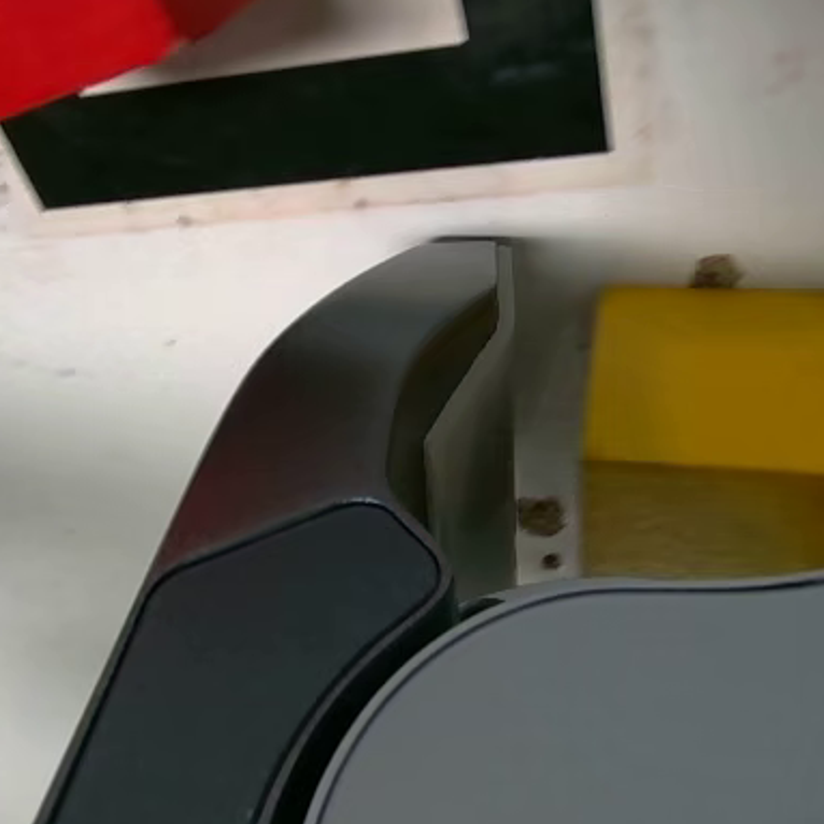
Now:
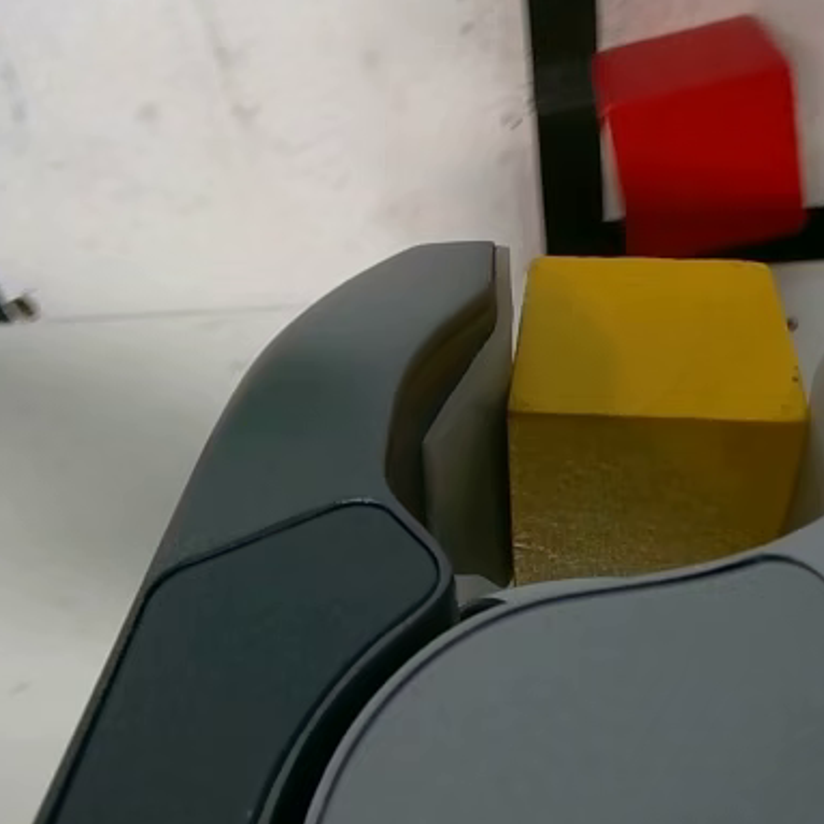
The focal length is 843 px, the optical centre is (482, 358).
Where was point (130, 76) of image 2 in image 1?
out of view
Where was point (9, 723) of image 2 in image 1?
out of view
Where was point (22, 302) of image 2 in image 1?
out of view
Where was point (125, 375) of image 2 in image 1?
out of view
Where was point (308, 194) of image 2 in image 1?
out of view
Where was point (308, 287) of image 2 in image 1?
out of view
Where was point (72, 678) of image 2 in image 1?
out of view
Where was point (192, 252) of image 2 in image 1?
out of view
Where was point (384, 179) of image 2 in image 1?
out of view
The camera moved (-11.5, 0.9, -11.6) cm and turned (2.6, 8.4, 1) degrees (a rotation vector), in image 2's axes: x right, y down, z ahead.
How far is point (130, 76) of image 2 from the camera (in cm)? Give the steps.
Match in image 1: out of view, so can't triangulate
Depth ≈ 21.9 cm
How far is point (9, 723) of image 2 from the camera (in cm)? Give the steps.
Match in image 1: out of view, so can't triangulate
Depth ≈ 40.3 cm
